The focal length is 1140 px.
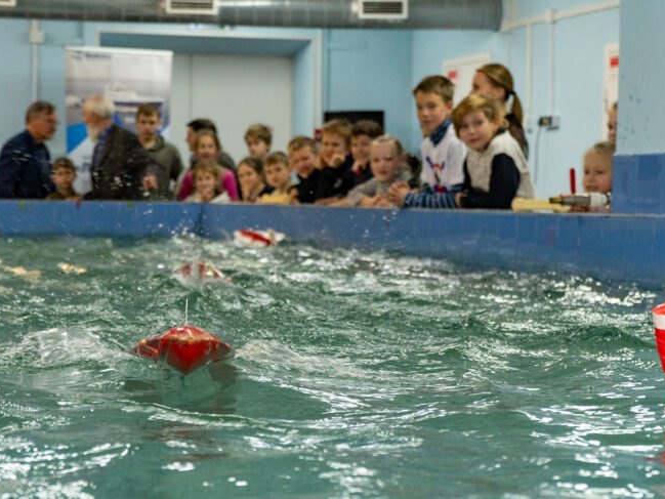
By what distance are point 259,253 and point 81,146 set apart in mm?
5942

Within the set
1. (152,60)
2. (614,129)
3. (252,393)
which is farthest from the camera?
(152,60)

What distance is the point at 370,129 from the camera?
7.66m

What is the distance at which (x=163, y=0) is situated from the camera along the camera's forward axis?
968cm

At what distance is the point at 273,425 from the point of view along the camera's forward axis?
2167mm

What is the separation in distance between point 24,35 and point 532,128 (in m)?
5.85

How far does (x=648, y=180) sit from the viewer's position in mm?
4827

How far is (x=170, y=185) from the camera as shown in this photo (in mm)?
9287

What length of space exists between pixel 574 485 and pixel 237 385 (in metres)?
0.97

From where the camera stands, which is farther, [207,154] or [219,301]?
[207,154]

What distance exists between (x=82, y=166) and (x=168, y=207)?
399cm

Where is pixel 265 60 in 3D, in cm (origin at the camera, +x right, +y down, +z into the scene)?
(-85, -241, 1451)

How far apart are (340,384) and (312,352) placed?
45cm

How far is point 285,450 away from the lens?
1.97m

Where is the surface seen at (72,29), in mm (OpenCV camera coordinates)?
(-2944, -2492, 12845)

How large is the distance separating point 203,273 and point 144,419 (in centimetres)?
242

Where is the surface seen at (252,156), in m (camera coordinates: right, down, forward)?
(-0.65, -0.76, 9.25)

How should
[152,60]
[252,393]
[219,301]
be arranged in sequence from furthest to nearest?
[152,60], [219,301], [252,393]

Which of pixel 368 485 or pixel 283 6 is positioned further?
pixel 283 6

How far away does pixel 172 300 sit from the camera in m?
4.14

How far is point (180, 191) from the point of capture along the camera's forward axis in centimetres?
904

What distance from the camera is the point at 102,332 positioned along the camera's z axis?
10.8 feet

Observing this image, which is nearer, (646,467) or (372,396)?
(646,467)
